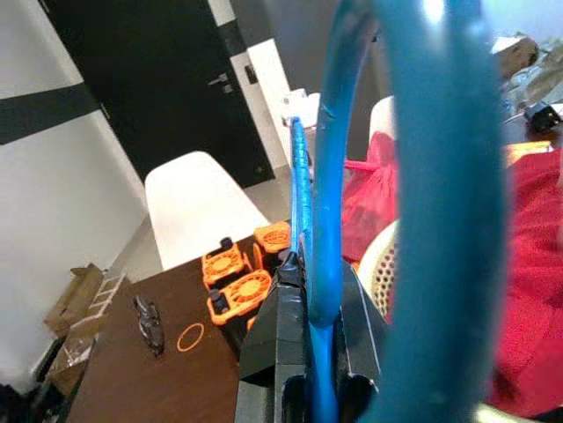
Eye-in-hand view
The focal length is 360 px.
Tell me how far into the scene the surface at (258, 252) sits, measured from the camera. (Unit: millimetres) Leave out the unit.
500

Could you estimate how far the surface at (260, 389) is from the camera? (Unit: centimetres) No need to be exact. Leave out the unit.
6

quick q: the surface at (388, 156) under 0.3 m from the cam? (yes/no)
no

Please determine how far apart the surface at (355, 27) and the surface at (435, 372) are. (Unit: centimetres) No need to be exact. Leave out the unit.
5

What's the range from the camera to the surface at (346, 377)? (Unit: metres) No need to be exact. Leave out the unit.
0.06

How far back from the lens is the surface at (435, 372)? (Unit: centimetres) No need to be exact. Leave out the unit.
4

